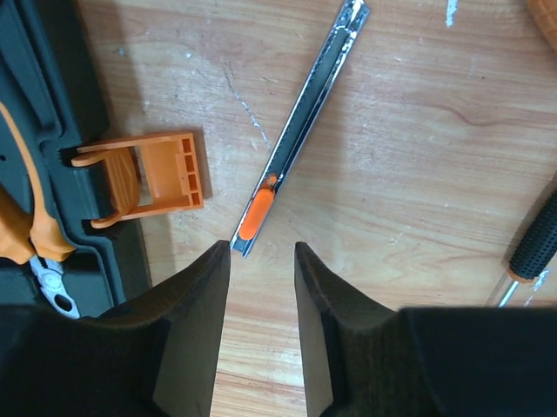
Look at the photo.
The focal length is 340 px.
Measured left/right from the fingertips, the tool case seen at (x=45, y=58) sits 7.4 cm to the left.
Relative to the jaws, the side-to-side position of the screwdriver seen at (x=536, y=248) is 12.2 cm to the right.
Looking down the gripper's axis, the fingertips are behind the orange handle seen at (x=259, y=208) by 2.1 cm.
Moving straight along its axis, the tool tip reaches the level of the tool case after 3.3 cm.
